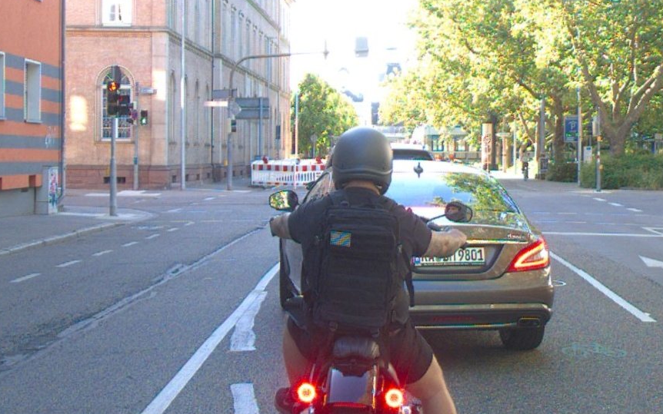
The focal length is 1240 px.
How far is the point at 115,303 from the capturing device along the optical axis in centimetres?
1337

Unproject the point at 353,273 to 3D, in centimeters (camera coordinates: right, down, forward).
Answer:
(8, 25, 481)

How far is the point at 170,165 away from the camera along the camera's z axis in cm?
4916

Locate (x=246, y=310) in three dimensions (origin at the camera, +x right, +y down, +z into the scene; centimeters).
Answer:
(-83, 97, 1240)

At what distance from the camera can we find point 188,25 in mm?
54036

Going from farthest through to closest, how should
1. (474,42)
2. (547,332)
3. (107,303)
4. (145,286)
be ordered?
1. (474,42)
2. (145,286)
3. (107,303)
4. (547,332)

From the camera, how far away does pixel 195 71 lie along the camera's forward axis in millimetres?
55480

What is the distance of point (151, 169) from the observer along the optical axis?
160ft

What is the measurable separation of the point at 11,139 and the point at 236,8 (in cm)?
4020

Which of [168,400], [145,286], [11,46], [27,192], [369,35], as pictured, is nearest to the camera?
[168,400]

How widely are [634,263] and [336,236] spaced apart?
44.7ft

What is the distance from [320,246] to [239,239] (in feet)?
58.0

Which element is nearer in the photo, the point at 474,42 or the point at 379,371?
the point at 379,371

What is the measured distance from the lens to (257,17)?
76436 millimetres

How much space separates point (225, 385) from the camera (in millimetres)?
8347

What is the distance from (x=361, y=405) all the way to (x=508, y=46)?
2645 inches

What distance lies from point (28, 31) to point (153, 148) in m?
20.0

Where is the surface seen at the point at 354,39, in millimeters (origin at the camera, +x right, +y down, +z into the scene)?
(958, -6648, 51575)

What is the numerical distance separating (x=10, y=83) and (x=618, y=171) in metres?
33.5

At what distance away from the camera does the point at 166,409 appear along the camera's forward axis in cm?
769

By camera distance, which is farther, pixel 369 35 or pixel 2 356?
pixel 369 35

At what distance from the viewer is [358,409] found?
448 cm

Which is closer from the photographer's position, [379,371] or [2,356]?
[379,371]
